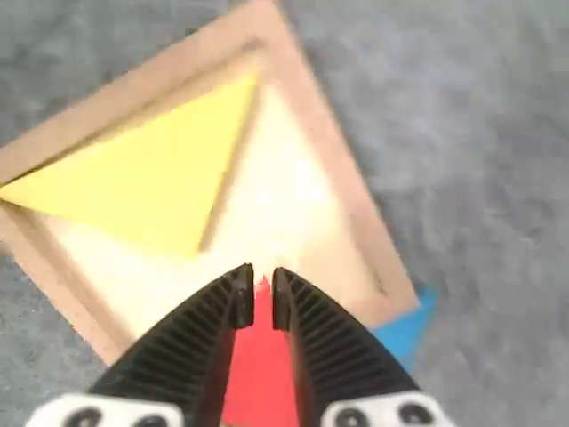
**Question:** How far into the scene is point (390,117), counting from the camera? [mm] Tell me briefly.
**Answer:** The z-distance from the camera to point (390,117) is 143mm.

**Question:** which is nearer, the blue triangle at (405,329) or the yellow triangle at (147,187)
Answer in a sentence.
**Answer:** The nearer to the camera, of the blue triangle at (405,329) and the yellow triangle at (147,187), is the yellow triangle.

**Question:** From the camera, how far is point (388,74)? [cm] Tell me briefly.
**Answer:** Looking through the camera, point (388,74) is about 13.8cm away.

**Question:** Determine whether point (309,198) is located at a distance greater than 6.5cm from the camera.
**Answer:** yes

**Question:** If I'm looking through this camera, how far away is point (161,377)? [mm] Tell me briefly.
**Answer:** From the viewpoint of this photo, point (161,377) is 80mm away.

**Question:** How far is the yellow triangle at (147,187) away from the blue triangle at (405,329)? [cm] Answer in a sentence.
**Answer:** The real-world distance between the yellow triangle at (147,187) and the blue triangle at (405,329) is approximately 11.4cm.

